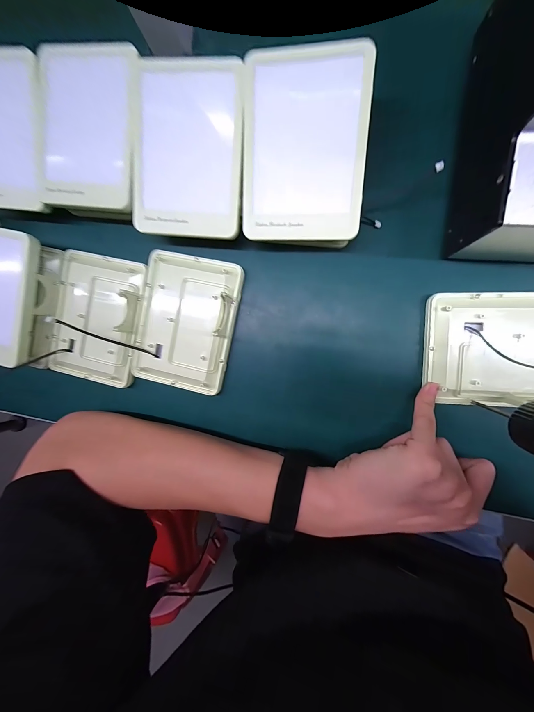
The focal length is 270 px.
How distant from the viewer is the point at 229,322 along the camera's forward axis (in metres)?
0.27

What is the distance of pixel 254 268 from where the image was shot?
0.28 metres

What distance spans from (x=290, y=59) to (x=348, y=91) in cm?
5.2

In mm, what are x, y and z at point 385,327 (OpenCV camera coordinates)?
(114, -27, 263)

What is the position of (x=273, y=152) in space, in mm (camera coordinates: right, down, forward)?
(5, -172, 231)

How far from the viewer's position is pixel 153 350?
282mm

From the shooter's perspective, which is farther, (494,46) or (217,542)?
(217,542)

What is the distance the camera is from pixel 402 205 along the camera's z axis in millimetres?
252

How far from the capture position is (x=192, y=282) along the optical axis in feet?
0.90

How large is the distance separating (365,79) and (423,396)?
25.5 cm

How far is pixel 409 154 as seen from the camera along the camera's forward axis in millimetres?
249

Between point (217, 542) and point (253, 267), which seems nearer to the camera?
point (253, 267)

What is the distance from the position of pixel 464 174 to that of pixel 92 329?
1.268ft

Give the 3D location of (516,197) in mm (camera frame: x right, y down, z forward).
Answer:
(155, -99, 170)

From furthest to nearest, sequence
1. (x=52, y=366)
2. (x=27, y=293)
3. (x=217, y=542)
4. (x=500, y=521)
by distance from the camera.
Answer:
(x=217, y=542) → (x=500, y=521) → (x=52, y=366) → (x=27, y=293)

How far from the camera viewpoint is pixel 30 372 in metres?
0.30

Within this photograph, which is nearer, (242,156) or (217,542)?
(242,156)

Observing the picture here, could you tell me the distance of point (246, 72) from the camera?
0.713 ft

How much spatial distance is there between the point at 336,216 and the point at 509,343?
181mm

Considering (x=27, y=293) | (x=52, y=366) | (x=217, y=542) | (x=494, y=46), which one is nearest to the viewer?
(x=494, y=46)

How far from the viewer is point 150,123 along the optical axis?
0.25 meters

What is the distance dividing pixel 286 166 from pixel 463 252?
163 mm
